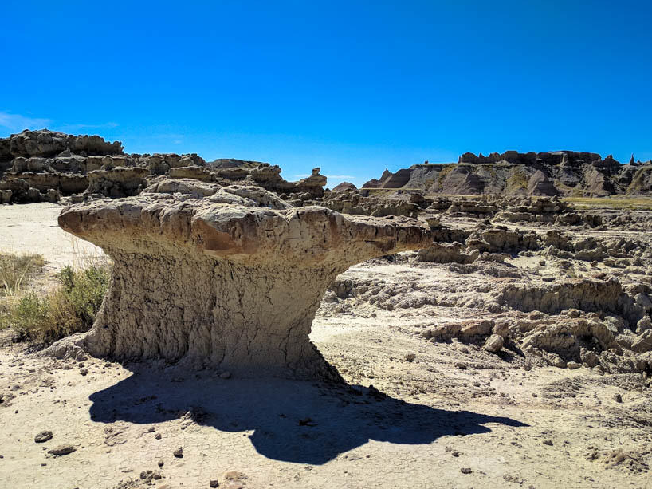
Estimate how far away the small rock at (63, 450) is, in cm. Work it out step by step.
Edges: (47, 454), (76, 447)
Actual size: about 15.3 cm
Size in the image = sqrt((76 - 47)^2 + (454 - 447)^2) = 30 px
Focal length: about 490 px
Depth = focal length * actual size / size in the image = 490 * 15.3 / 30 = 249.9 cm
